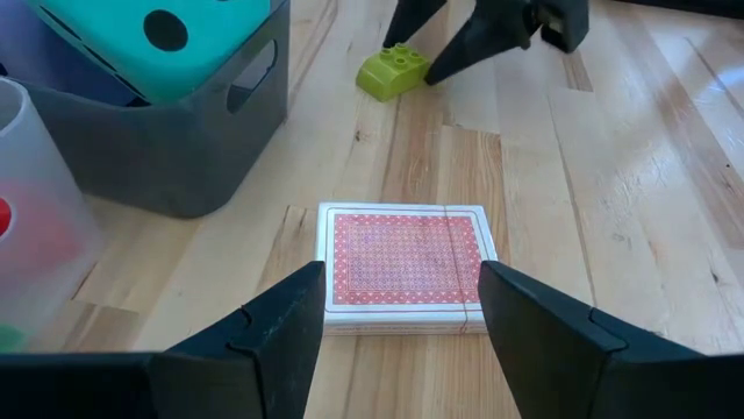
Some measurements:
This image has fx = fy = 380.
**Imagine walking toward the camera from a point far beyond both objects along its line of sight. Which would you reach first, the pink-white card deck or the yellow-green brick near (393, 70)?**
the yellow-green brick

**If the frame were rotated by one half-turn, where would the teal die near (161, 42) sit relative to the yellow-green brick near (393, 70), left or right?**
right

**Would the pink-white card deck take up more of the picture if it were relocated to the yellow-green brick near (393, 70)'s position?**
no

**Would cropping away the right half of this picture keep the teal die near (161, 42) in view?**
yes

